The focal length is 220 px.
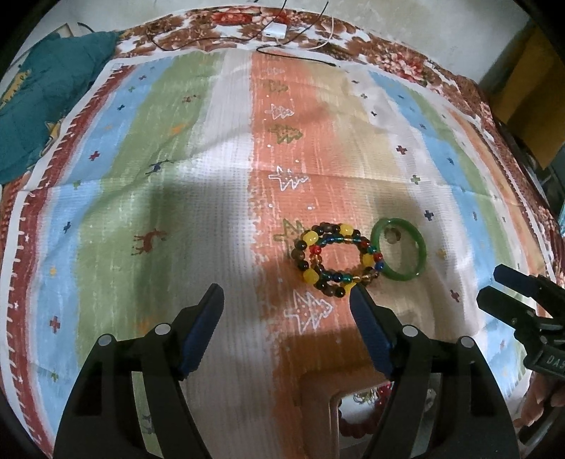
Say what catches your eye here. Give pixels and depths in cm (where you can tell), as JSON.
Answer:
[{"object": "green bangle", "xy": [400, 248]}, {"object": "flowered bedspread", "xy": [406, 59]}, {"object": "white adapter", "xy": [273, 31]}, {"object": "striped cloth", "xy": [198, 169], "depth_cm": 20.6}, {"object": "coiled beaded bracelet", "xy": [335, 259]}, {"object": "teal cloth", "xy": [46, 106]}]

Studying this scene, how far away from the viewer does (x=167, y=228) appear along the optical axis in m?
0.180

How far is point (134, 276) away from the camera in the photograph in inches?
6.10

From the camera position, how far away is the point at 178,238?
0.179 metres

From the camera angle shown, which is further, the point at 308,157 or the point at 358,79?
the point at 358,79

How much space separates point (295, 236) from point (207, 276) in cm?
8.8

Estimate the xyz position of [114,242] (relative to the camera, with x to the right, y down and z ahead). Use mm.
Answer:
(-166, 9, 161)

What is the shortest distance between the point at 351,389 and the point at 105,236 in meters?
0.241

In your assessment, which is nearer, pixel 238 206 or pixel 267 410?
pixel 267 410

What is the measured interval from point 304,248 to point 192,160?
0.147 meters

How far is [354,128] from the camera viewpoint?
294 millimetres

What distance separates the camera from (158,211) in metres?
0.184

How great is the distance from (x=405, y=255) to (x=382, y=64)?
0.667 meters

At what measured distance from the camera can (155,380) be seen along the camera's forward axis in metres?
0.046

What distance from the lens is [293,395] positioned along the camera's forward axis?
14.0cm

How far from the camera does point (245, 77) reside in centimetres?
30.9

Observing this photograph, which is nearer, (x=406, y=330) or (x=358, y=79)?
(x=406, y=330)

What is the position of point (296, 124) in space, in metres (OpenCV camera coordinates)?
(0.014, -0.148, 0.268)
